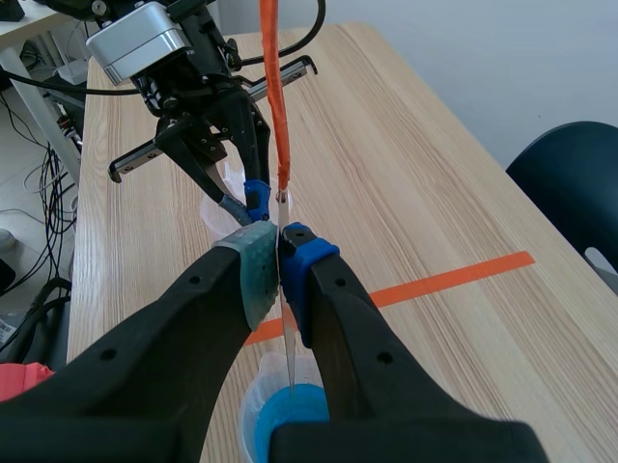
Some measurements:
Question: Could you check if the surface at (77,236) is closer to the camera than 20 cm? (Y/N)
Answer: N

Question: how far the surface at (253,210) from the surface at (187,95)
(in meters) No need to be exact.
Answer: 0.08

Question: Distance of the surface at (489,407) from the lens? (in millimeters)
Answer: 359

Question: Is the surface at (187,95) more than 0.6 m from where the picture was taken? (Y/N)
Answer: N

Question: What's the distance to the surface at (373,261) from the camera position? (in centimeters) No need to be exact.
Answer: 46

